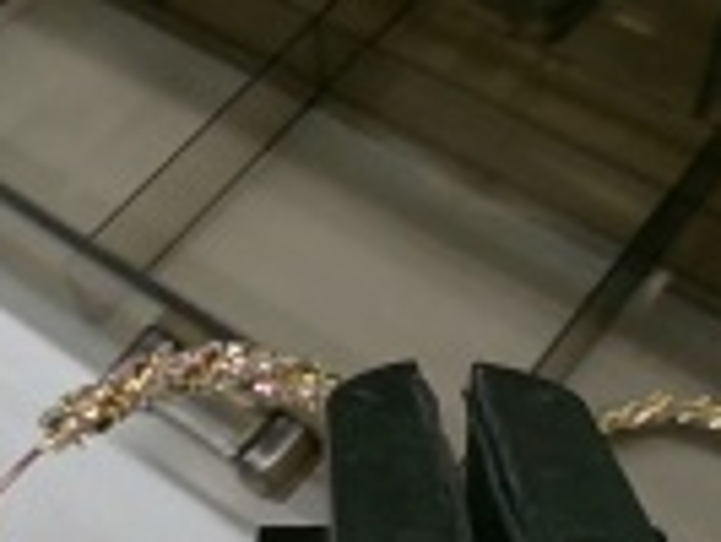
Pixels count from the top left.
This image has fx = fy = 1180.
The z-distance from the camera to the point at <273, 246> is 0.21 m.
In this image, the depth of the point at <214, 214> is roughly 0.22 m.
The point at <528, 355> lies at roughly 0.20 m from the camera.
The range from the camera to the point at <599, 165> is 0.21 m.
From the lens, the point at <533, 338> is about 0.20 m away.
In the real scene, the point at <599, 165> and the point at <458, 284> are separated by 0.03 m, point to point.
